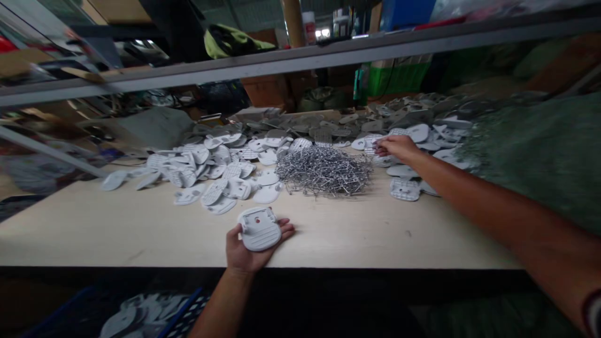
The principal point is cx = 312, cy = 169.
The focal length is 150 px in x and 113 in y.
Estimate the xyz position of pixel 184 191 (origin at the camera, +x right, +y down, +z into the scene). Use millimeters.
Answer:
(-494, 112, 576)

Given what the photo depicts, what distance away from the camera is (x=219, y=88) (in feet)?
10.379

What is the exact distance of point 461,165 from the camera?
458mm

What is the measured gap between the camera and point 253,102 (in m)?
2.478

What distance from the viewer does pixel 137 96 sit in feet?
2.178

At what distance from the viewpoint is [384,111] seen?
919mm

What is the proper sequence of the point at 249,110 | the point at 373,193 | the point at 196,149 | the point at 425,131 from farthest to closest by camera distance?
the point at 249,110 > the point at 196,149 > the point at 425,131 > the point at 373,193

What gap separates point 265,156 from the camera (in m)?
0.660

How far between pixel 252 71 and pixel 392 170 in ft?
1.847

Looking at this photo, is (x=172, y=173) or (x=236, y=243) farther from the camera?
(x=172, y=173)

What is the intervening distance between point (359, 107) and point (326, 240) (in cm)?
111.7

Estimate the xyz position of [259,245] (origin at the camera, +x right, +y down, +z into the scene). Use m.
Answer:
(-0.119, 0.226, 0.336)

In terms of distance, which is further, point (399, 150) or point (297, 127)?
point (297, 127)

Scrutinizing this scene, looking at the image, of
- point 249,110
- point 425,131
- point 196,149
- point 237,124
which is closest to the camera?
point 425,131

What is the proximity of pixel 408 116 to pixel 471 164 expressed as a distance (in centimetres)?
38.5

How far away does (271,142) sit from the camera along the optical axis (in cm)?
64.5

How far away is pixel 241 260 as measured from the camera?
30.8 centimetres

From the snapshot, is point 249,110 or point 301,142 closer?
point 301,142

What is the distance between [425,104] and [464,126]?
36.4cm

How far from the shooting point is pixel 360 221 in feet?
1.355

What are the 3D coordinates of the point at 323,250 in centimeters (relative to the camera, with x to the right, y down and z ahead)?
(2.6, 26.3, 36.5)

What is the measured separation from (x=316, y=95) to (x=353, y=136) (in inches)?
75.24

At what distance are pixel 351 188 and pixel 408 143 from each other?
22.1cm
